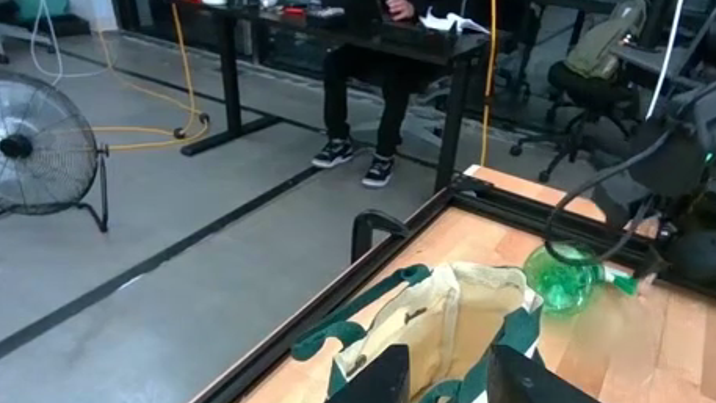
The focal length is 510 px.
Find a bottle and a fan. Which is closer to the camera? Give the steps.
Bottle: at (563, 281), depth: about 59.6 cm
Fan: at (21, 154), depth: about 200.9 cm
Comparison: 59.6 < 200.9
Closer to the camera: bottle
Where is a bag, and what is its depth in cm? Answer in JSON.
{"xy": [591, 60], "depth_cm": 296.3}
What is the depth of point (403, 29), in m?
2.23
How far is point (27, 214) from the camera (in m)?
2.06
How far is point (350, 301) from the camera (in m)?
0.57
